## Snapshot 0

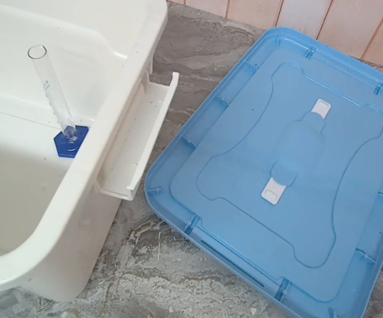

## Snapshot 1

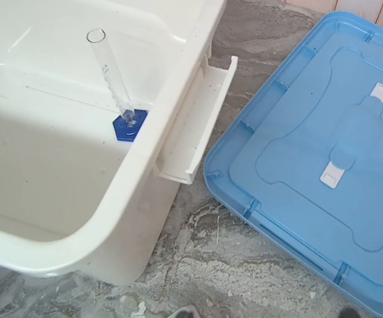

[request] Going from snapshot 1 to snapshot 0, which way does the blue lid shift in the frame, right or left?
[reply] Left.
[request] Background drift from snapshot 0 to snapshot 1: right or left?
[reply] Right.
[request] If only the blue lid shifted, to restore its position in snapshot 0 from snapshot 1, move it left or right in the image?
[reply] Left.
